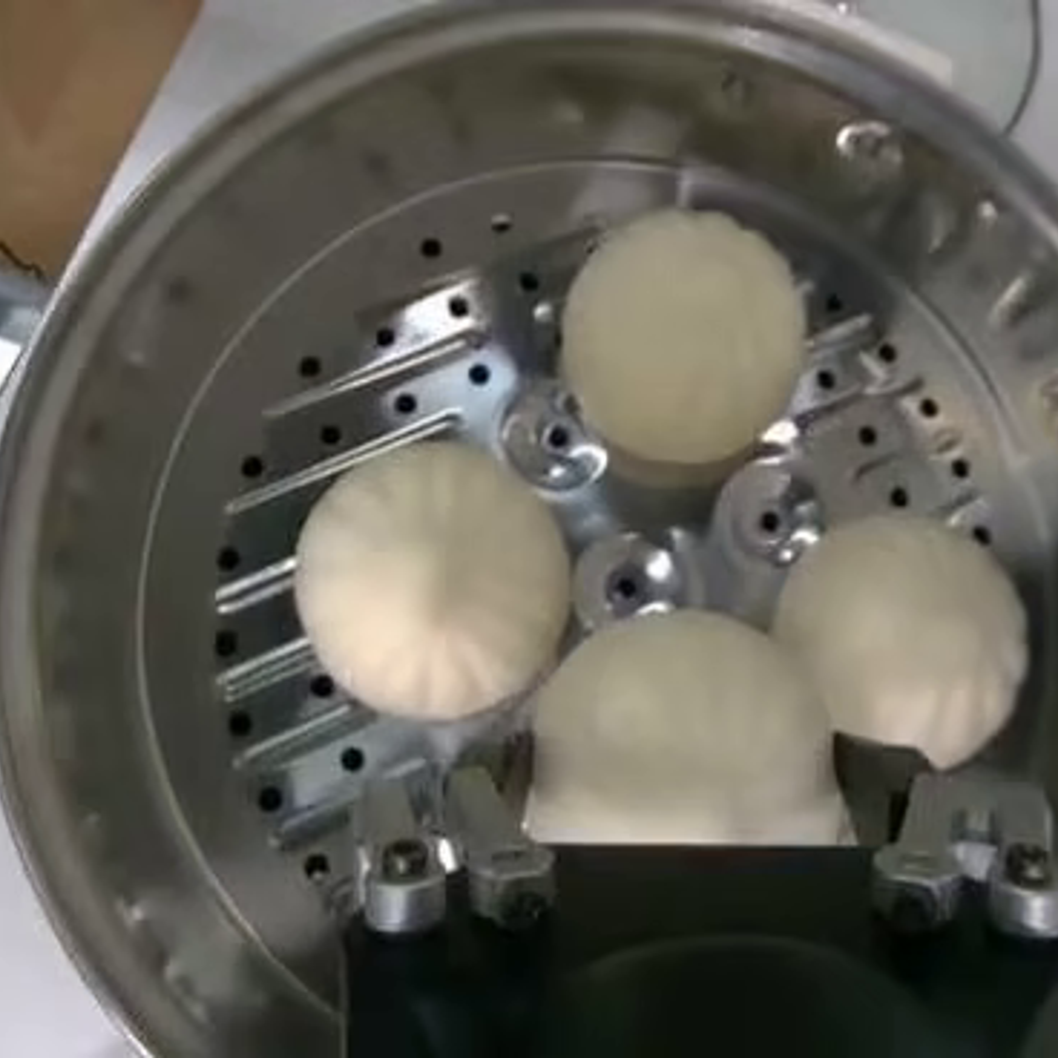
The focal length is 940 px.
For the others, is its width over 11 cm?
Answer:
nope
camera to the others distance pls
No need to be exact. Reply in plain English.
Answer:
About 24 cm from the camera.
